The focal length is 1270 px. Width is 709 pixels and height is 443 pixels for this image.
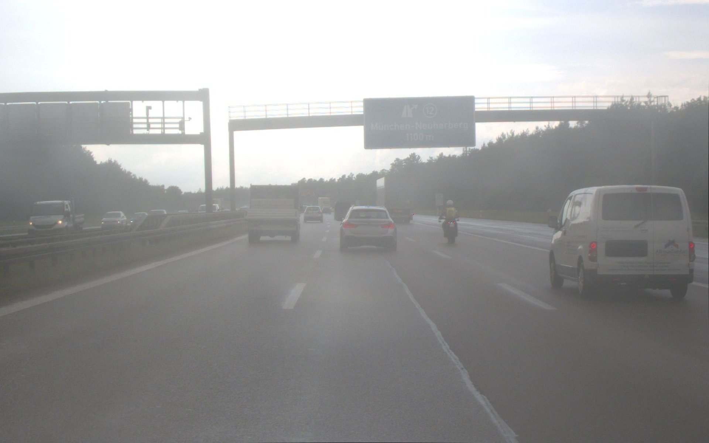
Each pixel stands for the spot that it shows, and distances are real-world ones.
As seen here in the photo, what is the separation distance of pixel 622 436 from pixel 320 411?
7.00 feet

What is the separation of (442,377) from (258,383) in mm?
1670

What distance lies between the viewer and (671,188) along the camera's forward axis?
18717 mm

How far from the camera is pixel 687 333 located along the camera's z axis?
60.4 ft

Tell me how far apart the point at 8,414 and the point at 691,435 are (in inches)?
187

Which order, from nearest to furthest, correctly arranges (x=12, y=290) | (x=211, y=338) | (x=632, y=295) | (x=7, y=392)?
(x=7, y=392)
(x=211, y=338)
(x=632, y=295)
(x=12, y=290)

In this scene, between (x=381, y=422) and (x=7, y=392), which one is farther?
(x=7, y=392)

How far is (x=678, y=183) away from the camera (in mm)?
18731

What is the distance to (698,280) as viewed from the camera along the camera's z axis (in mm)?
18579

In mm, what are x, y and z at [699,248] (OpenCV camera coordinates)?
(5108, 458, 18594)

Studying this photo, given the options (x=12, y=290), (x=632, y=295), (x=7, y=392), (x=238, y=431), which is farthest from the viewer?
(x=12, y=290)

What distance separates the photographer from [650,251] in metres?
18.7

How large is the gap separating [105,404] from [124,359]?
103 inches

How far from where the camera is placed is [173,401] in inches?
383

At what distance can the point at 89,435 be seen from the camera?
827 centimetres

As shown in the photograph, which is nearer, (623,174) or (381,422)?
(381,422)

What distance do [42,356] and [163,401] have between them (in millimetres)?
3059

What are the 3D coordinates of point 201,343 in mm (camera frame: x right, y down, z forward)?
(-1586, 1322, 13274)

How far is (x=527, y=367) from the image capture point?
448 inches

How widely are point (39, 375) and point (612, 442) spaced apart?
535 centimetres

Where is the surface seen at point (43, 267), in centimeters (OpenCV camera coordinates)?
(-593, 96, 2429)

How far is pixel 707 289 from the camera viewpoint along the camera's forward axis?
18537mm

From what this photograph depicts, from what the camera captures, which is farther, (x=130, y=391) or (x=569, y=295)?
(x=569, y=295)
